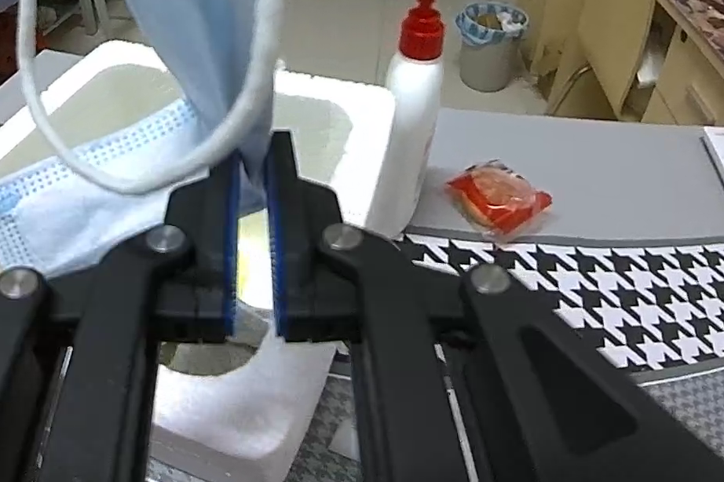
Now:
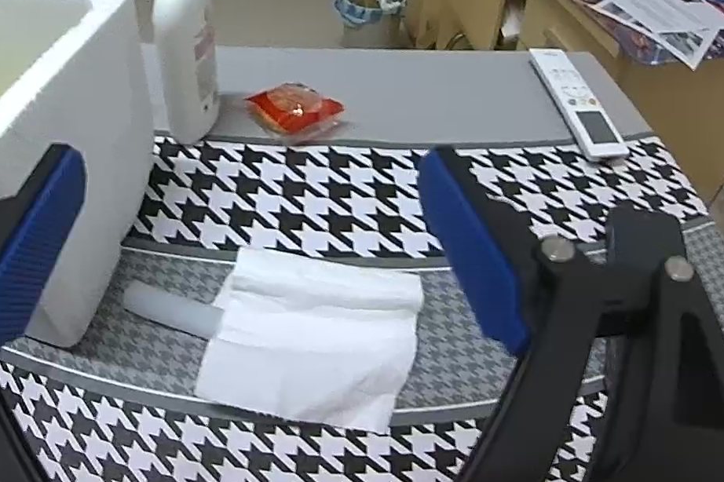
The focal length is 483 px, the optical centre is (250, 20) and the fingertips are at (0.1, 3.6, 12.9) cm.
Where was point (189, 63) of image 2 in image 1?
[417, 159]
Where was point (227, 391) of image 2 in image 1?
out of view
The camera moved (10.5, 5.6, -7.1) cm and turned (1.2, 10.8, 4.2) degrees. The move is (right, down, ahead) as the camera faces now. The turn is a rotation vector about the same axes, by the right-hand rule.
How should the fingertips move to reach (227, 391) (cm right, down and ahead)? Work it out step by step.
Match in image 1: out of view, so can't triangulate
Estimated depth ≈ 18.6 cm
Right of the camera ≈ -1.1 cm
Down from the camera ≈ 18.3 cm
Offset = (right, down, depth) - fingertips = (-1.1, 18.3, 18.6) - (0.1, 3.6, 12.9) = (-1.2, 14.7, 5.7) cm
Would closing now pinch that exact spot? no
